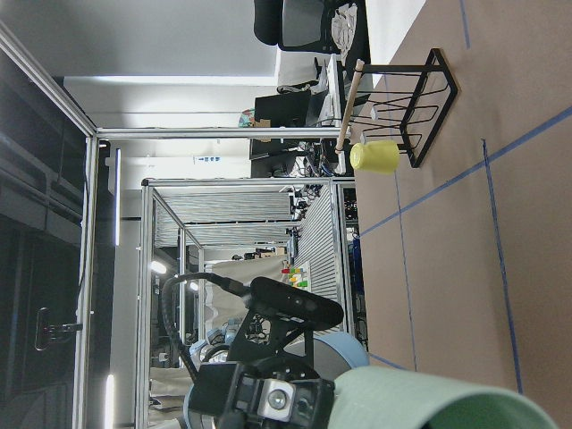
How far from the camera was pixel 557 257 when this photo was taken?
52.8 centimetres

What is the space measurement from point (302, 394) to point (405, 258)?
2.912ft

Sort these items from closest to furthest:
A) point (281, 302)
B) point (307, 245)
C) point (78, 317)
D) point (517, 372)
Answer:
1. point (281, 302)
2. point (517, 372)
3. point (78, 317)
4. point (307, 245)

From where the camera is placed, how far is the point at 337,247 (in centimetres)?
208.0

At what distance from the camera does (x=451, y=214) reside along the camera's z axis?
0.80 meters

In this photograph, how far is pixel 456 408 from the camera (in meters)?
0.22

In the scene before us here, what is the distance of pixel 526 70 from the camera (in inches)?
22.44

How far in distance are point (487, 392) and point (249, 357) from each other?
0.644 ft

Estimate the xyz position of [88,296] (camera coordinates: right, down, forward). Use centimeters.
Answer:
(-63.9, 26.7, 132.6)

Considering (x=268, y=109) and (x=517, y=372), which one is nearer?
(x=517, y=372)

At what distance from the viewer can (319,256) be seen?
2.48 metres

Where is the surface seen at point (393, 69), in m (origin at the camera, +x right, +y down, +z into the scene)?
(0.204, -0.275, 0.790)

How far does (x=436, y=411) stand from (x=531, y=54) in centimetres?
57.0

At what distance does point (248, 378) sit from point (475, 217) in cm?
60.2

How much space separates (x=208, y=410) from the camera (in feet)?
0.81

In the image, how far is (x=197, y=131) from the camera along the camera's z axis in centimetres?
144.4

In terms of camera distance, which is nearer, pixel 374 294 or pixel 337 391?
pixel 337 391

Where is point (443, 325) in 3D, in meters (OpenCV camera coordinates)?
(0.323, 0.232, 0.851)

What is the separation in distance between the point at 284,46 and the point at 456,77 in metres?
2.84

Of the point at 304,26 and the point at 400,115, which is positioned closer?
the point at 400,115

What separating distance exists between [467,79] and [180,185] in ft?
5.54

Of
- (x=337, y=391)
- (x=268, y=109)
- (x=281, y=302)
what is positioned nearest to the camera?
(x=337, y=391)

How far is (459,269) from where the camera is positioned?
77.5 cm
